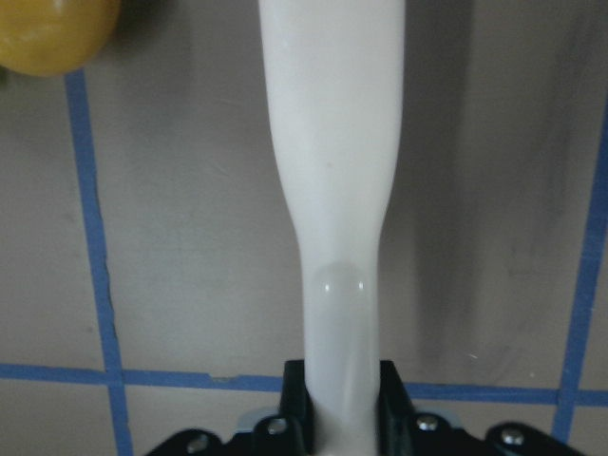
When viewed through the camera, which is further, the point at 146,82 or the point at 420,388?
the point at 420,388

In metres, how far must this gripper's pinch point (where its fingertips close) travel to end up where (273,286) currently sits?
0.076

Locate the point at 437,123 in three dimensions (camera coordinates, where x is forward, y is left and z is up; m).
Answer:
(0.197, -0.059, 0.047)

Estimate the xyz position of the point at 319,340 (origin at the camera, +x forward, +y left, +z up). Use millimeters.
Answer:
(134, -4, -34)

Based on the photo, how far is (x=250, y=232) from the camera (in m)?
0.218

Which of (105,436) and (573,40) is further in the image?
(105,436)

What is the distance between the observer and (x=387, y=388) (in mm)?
137

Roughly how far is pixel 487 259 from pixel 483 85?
8.1cm

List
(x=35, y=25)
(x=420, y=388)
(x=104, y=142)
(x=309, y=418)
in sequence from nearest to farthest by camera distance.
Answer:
(x=309, y=418)
(x=35, y=25)
(x=104, y=142)
(x=420, y=388)

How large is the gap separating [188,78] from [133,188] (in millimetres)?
60

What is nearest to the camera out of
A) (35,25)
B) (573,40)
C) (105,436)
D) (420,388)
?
(35,25)

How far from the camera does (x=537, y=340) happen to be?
222 millimetres

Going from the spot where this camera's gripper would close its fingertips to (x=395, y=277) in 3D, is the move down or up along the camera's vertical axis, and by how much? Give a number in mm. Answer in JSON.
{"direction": "up", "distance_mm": 34}

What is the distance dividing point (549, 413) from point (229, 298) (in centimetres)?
18.0

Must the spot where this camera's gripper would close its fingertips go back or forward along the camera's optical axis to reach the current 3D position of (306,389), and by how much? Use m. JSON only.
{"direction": "back", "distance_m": 0.022}

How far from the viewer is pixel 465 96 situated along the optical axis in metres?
0.193

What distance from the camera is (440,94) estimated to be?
193mm

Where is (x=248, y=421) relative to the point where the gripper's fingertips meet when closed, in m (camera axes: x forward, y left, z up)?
(0.086, 0.044, -0.049)

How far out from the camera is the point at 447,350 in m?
0.227

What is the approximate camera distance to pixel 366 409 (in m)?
0.133

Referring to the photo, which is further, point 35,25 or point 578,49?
point 578,49

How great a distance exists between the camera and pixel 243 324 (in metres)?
0.232

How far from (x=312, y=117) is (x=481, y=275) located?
5.23 inches

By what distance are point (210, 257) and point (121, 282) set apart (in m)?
0.051

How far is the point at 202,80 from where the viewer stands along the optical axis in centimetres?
19.9

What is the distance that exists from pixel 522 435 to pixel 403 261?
11.8cm

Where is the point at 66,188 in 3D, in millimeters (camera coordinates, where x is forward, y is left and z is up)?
(218, 119, 20)
